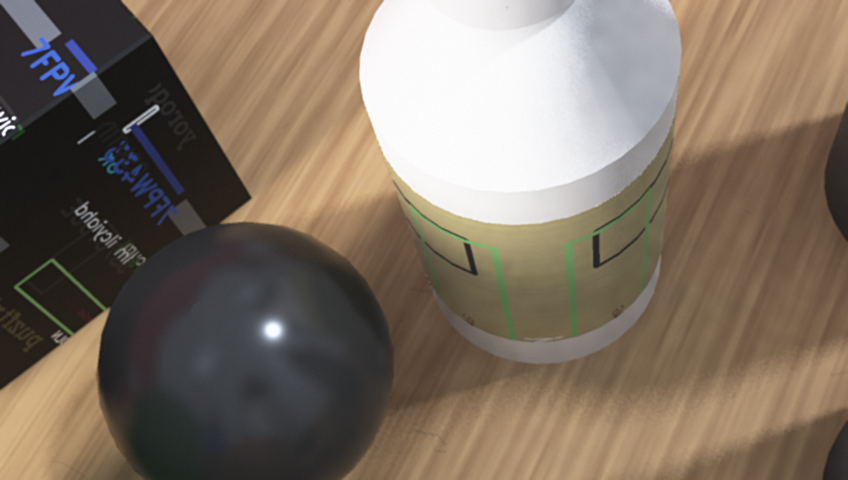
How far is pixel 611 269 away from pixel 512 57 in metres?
0.068

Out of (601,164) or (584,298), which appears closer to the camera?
(601,164)

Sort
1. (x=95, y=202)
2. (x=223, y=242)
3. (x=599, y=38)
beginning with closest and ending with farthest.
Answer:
(x=599, y=38) < (x=223, y=242) < (x=95, y=202)

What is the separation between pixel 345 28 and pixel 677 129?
0.106 m

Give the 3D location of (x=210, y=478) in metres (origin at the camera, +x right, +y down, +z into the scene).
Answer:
(-0.044, 0.049, 0.215)

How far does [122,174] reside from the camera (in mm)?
260

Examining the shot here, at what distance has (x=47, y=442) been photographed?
277mm

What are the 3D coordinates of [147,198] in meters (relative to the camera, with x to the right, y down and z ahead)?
(-0.071, -0.011, 0.272)

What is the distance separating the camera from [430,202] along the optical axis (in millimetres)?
205

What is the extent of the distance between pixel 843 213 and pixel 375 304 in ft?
0.397

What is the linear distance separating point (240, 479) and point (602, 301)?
0.089 meters

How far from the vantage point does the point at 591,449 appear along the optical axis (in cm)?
25.4

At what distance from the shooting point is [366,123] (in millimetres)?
308

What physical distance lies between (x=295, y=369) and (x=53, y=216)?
83 millimetres

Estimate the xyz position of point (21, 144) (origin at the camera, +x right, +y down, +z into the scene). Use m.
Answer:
(-0.089, -0.021, 0.232)

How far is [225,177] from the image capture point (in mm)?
287

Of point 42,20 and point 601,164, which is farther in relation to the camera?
point 42,20

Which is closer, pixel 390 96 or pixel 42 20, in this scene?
pixel 390 96

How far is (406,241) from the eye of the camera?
288 millimetres

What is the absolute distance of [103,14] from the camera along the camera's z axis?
240 mm

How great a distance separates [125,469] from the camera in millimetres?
271

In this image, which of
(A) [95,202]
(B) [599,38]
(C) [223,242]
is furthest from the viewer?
(A) [95,202]
